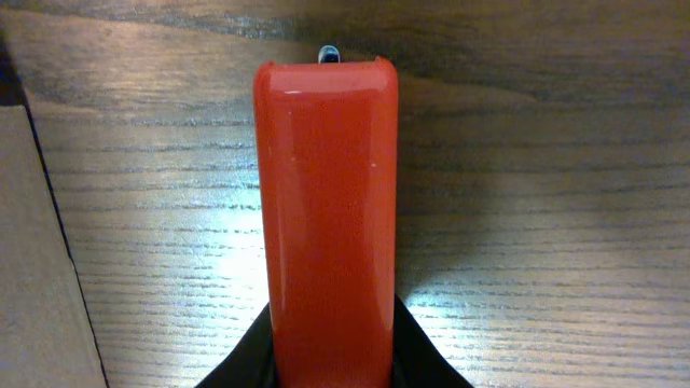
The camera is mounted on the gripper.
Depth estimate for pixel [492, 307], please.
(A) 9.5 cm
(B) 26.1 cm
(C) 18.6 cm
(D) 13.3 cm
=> (A)
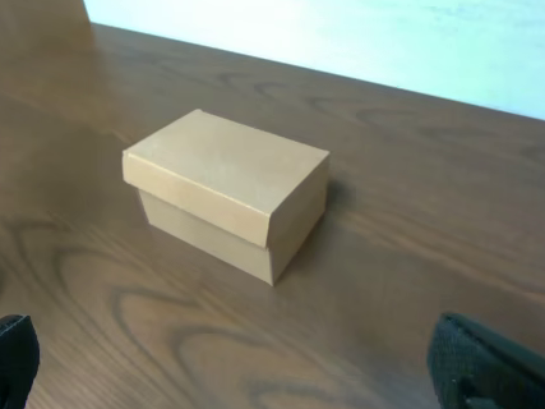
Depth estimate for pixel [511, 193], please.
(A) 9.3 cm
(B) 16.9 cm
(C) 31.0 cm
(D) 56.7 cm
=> (D)
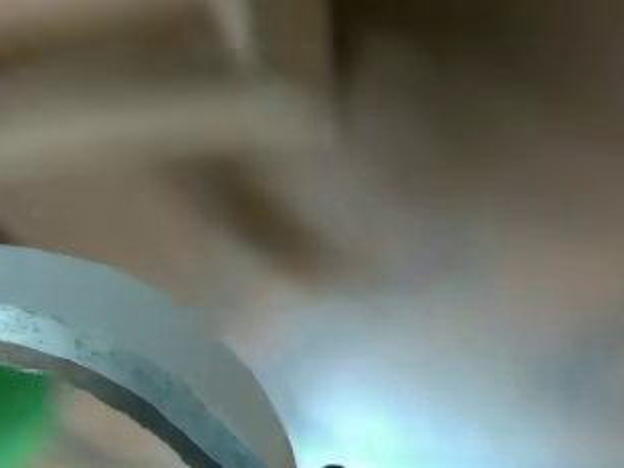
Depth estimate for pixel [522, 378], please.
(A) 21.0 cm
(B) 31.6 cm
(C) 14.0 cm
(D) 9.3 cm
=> (A)
